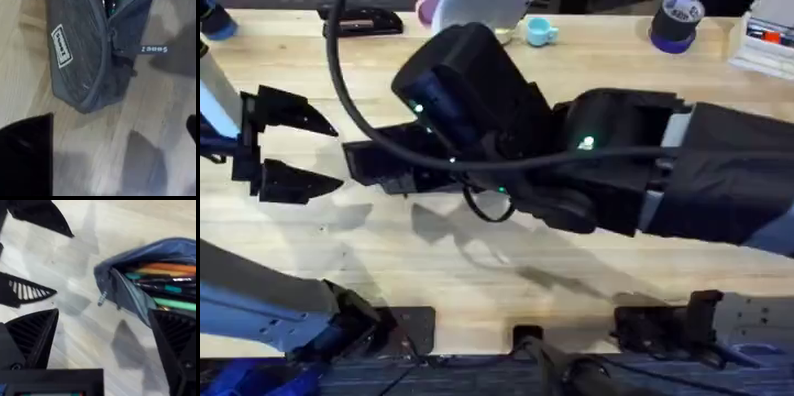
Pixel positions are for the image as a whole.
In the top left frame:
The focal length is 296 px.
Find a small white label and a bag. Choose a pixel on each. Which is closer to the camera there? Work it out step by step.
Small white label: at (62, 47), depth ≈ 27.7 cm
Bag: at (98, 38), depth ≈ 24.6 cm
Compare the depths: 24.6 < 27.7
Closer to the camera: bag
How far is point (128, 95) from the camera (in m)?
0.318
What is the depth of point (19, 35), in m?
0.317
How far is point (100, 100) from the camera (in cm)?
28.0
